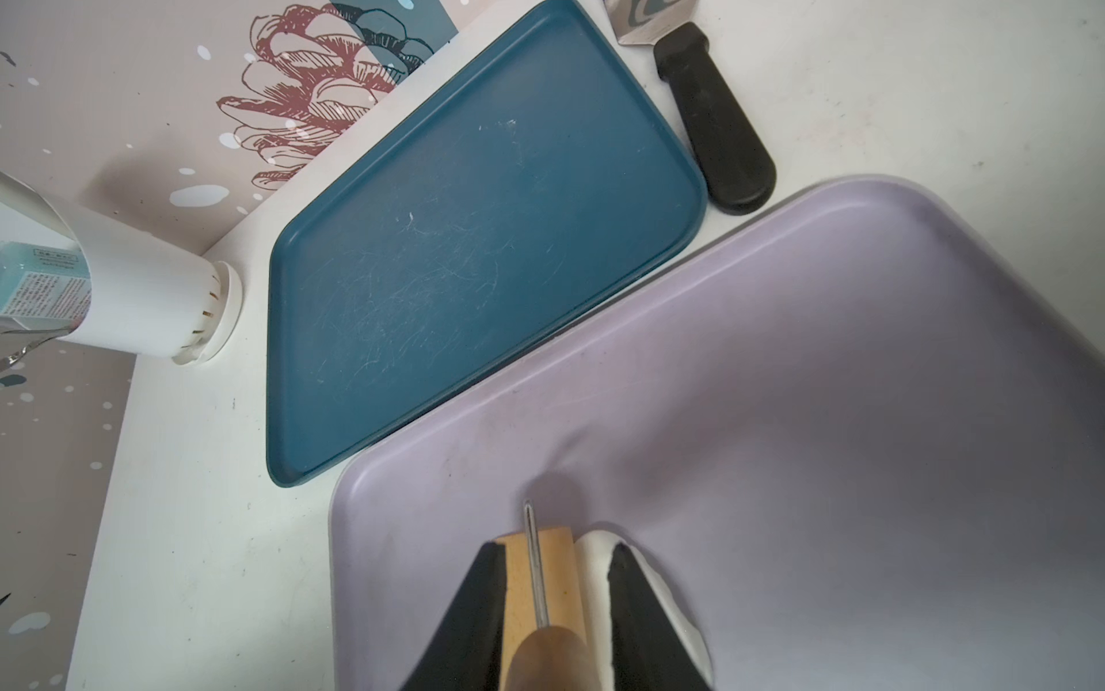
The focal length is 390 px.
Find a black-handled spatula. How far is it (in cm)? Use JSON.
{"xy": [650, 22], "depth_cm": 28.5}
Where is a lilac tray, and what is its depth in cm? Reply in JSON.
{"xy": [826, 416], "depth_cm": 17.1}
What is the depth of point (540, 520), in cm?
21.4
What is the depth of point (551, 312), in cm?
24.9
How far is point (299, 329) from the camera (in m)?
0.363
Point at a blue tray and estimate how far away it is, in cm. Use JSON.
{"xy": [531, 190], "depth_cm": 28.5}
